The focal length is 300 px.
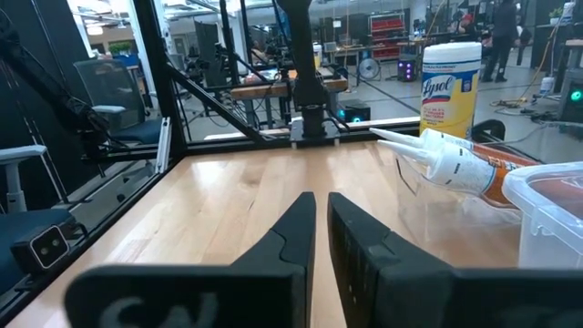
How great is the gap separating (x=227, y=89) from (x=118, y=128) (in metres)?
1.115

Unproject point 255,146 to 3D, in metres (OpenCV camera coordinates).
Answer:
(-0.094, -0.047, 0.769)

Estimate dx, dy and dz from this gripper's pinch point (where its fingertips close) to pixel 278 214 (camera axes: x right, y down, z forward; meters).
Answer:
(-0.032, 0.060, 0.355)

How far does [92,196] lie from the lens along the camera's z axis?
2685 mm

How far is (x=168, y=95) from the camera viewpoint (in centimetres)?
72.9

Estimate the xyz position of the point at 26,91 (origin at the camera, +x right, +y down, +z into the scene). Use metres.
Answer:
(-2.149, -0.590, 2.374)

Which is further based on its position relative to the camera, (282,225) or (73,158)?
(73,158)

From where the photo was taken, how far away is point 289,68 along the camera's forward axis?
212.5 centimetres

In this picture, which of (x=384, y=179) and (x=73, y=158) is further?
(x=73, y=158)

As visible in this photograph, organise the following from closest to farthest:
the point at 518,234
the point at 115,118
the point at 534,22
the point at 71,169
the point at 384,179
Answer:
the point at 518,234 → the point at 384,179 → the point at 115,118 → the point at 71,169 → the point at 534,22

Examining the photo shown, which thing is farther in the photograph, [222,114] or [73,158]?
[73,158]

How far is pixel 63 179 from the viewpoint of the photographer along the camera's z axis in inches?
103.60

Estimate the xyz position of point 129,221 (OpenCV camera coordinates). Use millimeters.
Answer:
(-271, 96, 491)

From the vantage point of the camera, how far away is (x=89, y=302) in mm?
35

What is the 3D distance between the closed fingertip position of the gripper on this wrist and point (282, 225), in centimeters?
3.5

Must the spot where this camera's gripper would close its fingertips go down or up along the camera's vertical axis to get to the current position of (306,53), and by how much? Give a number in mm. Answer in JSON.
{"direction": "up", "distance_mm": 256}

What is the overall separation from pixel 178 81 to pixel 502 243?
0.707 metres

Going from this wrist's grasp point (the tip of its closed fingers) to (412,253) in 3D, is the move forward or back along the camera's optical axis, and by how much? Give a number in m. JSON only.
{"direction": "back", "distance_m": 0.046}

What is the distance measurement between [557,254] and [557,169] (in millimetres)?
69

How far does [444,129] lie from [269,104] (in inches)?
59.91

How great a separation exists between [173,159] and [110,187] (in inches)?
99.69

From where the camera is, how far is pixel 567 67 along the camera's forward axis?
3195 mm

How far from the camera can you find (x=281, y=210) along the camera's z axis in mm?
475

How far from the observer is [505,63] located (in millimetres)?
4155

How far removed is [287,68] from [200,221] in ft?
6.065

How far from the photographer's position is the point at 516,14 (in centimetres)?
391.3

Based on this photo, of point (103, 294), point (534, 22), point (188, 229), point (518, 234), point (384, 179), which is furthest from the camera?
point (534, 22)
